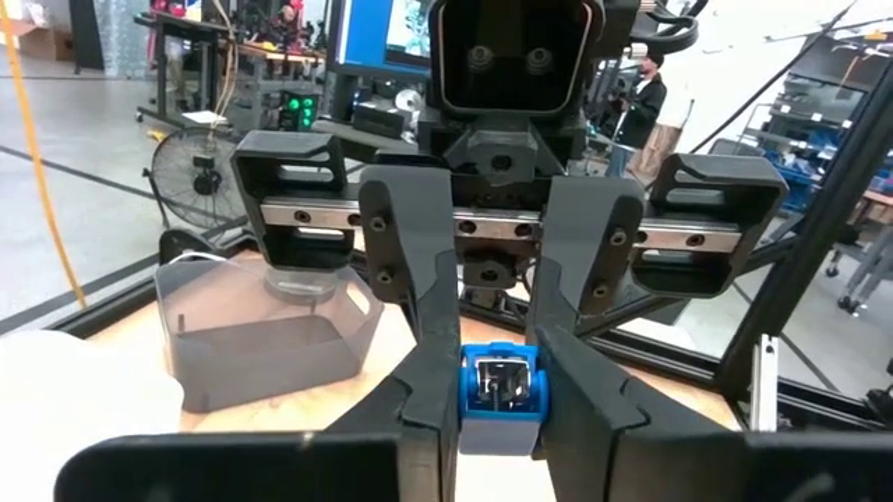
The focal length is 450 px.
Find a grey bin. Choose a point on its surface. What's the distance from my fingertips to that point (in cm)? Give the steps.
Where the fingertips would meet: pixel (492, 334), depth ≈ 11.0 cm
Grey bin: pixel (268, 328), depth ≈ 50.9 cm
Ahead = object depth - fingertip depth = 50.9 - 11.0 = 39.9 cm
Right of the fingertips ≈ -21.6 cm
Down from the fingertips ≈ 6.3 cm
Total distance = sqrt(ahead^2 + right^2 + down^2) = sqrt(39.9^2 + (-21.6)^2 + 6.3^2) = 45.8 cm
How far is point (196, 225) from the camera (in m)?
2.389
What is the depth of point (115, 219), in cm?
238.7
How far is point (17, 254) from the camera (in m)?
1.908
